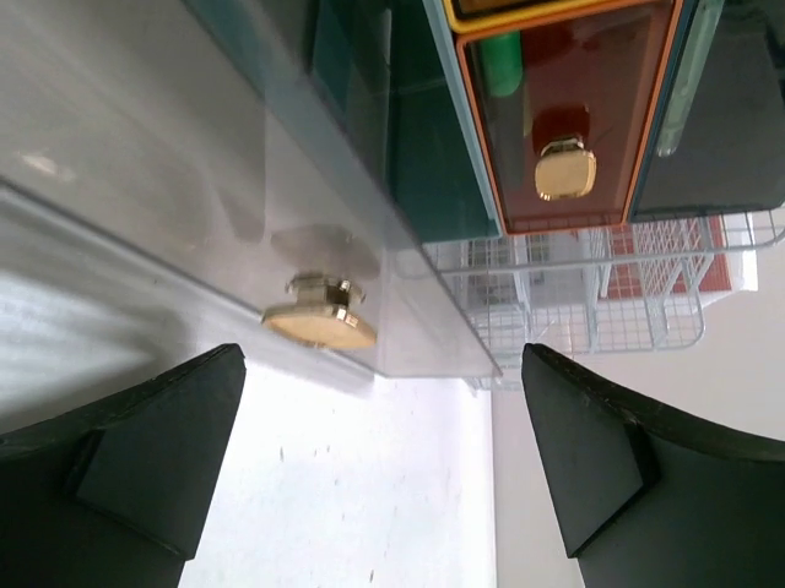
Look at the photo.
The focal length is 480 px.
the gold knob at pixel (566, 172) measured width - 1.1 in
the brass knob at pixel (320, 321) depth estimate - 6.0 in
larger camera distance the gold knob at pixel (566, 172) or the drawer box at pixel (562, 88) - the gold knob
